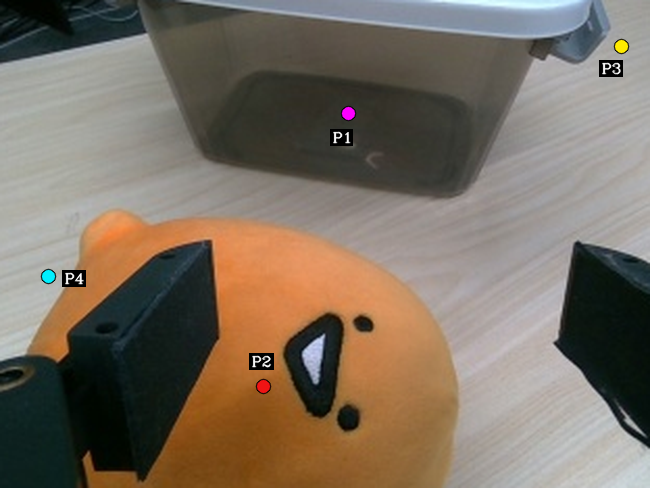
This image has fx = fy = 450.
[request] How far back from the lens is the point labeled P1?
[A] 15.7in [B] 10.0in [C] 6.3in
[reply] [B]
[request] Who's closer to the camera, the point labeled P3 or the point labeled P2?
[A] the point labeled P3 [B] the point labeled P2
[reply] [B]
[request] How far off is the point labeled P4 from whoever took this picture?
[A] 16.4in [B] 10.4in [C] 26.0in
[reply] [B]
